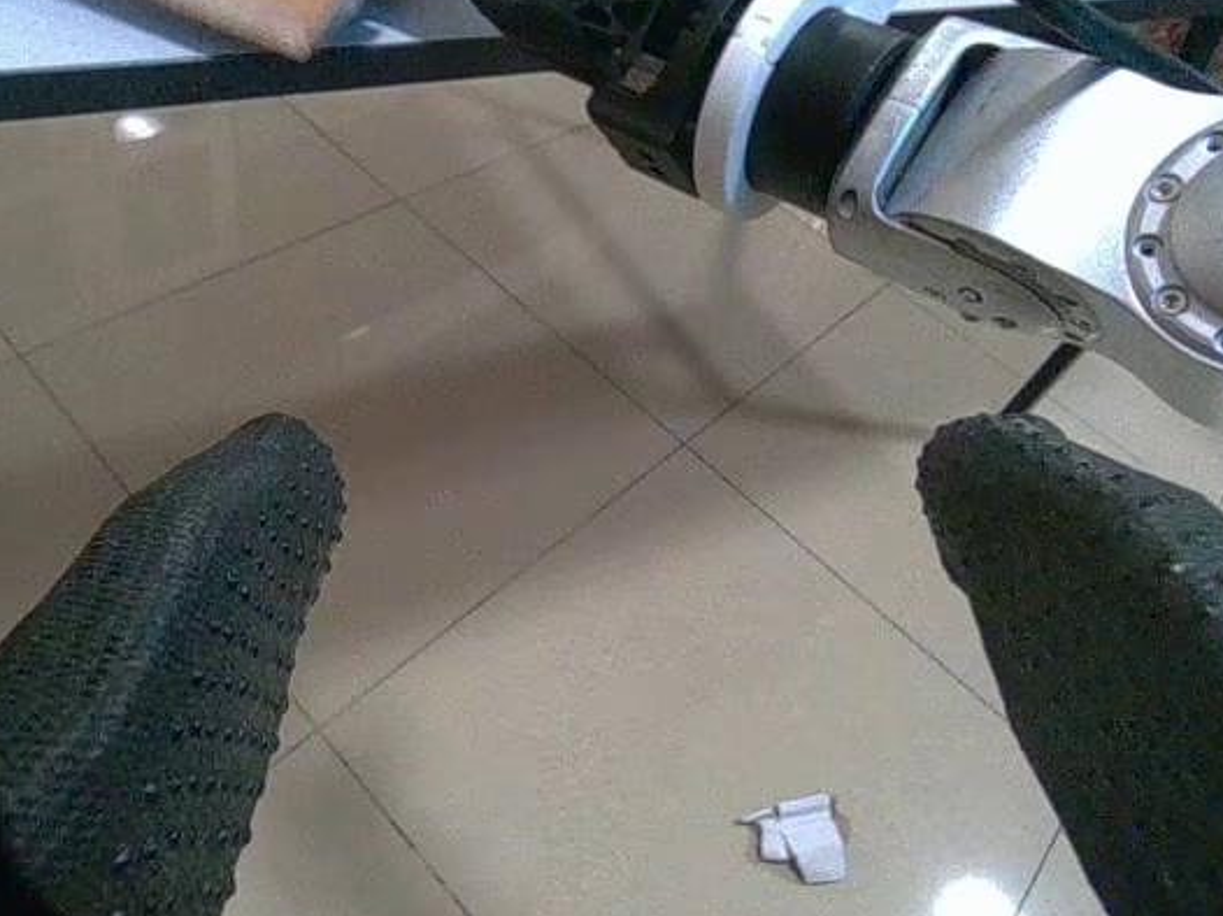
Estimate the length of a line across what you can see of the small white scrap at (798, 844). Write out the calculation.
Actual size ≈ 7.1 cm
Edges: (761, 854), (840, 833)
Apparent size = sqrt((840 - 761)^2 + (854 - 833)^2) = 82 px
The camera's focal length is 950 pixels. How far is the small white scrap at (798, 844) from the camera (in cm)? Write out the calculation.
Distance = focal length * actual size / apparent size = 950 * 7.1 / 82 = 82.3 cm
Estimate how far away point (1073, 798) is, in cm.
7.8
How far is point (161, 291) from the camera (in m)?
1.001
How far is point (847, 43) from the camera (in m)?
0.207
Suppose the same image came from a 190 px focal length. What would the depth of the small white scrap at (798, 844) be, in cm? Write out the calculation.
Distance = focal length * actual size / apparent size = 190 * 7.1 / 82 = 16.5 cm
